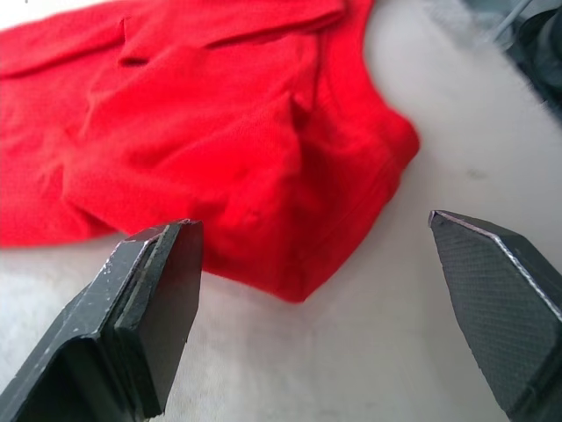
From the viewpoint of this photo, point (486,316) is 7.3 cm away.
From the viewpoint of this photo, point (200,54) is 17.5 cm away.
From the viewpoint of this photo, point (81,253) is 12.4 cm away.
From the viewpoint of this photo, point (324,76) is 16.1 cm away.
From the viewpoint of this photo, point (409,293) is 10.0 cm away.
From the viewpoint of this photo, point (286,326) is 10.4 cm away.
The scene depth at point (183,16) is 19.4 cm.
